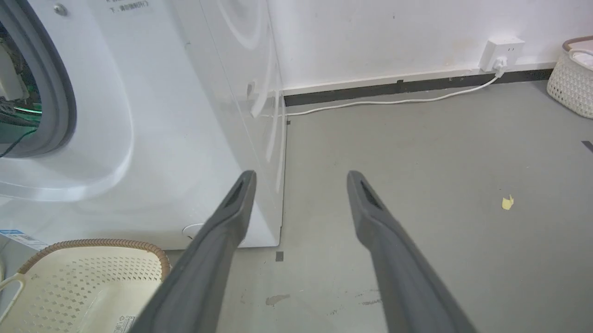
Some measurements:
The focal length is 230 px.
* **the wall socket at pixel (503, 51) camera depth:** 69.7 cm
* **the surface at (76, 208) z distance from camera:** 35.8 cm
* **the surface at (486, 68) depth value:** 73.7 cm
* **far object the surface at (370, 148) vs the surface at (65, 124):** the surface at (370, 148)
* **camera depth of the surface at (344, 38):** 65.9 cm
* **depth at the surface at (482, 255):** 44.8 cm
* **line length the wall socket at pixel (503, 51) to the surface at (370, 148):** 55.5 cm
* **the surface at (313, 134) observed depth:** 70.5 cm
